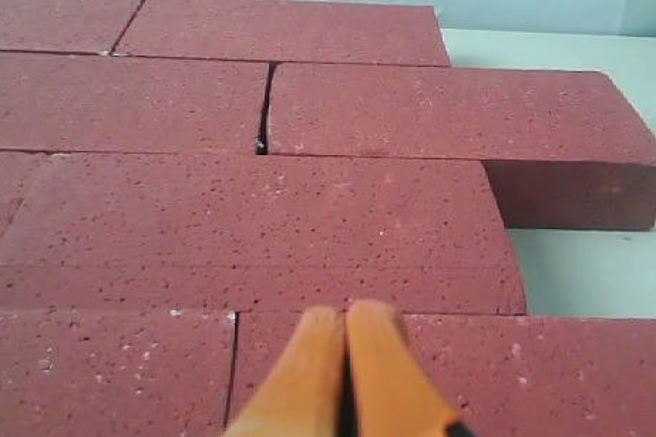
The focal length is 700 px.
The left-right offset of the brick at (574, 161) with respect to the end effector is thirteen centimetres to the right.
The approach depth from the fingertips to the brick at (574, 161) is about twenty-seven centimetres.
